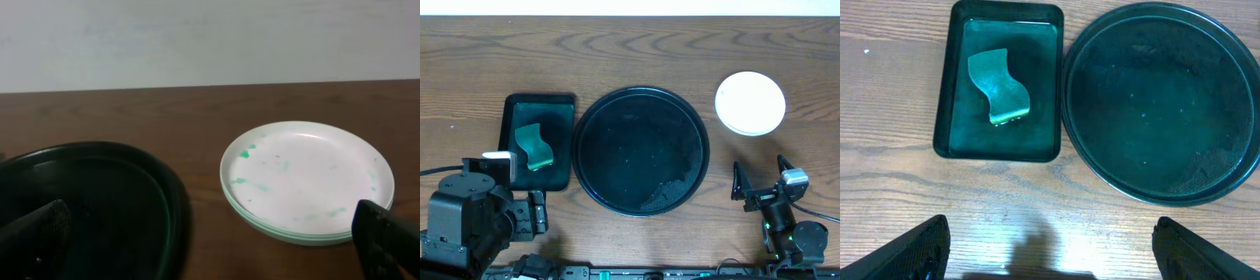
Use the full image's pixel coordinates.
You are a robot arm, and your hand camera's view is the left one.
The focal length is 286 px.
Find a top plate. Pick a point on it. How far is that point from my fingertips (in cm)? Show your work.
Where the fingertips would meet: pixel (207, 225), depth ≈ 9.5 cm
Top plate: pixel (307, 177), depth ≈ 33.0 cm
Ahead = object depth − fingertip depth = 33.0 − 9.5 = 23.5 cm
Right of the fingertips ≈ 11.6 cm
Down from the fingertips ≈ 3.1 cm
Straight-line distance = √(ahead² + right² + down²) = √(23.5² + 11.6² + 3.1²) = 26.4 cm
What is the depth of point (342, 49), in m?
0.538
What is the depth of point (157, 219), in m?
0.312
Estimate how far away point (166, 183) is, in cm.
34.8
